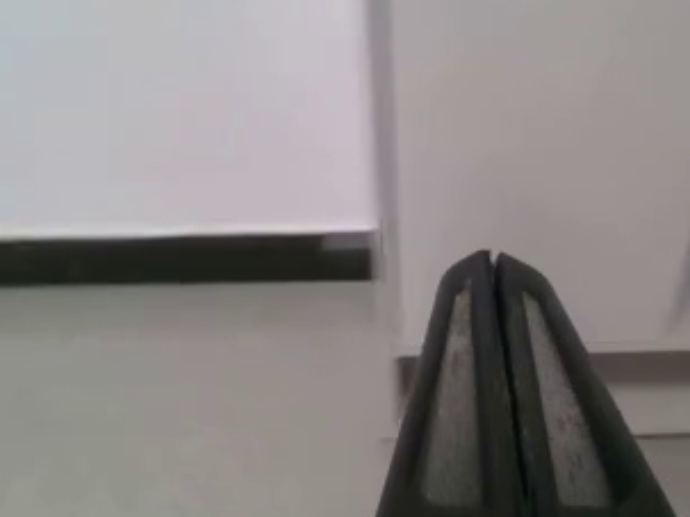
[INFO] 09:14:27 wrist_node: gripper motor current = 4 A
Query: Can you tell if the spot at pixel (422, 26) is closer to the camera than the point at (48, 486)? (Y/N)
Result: Y
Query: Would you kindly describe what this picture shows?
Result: A gripper with two fingers held together points towards plain white panels, with a dark strip beneath the left one and a pale grey surface below it.
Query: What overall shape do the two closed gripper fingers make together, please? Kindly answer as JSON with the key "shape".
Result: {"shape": "tapered, narrowing towards the tip"}
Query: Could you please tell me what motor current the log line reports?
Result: The log line reports a gripper motor current of 4 A.
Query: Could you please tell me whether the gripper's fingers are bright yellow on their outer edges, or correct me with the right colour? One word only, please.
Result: Black
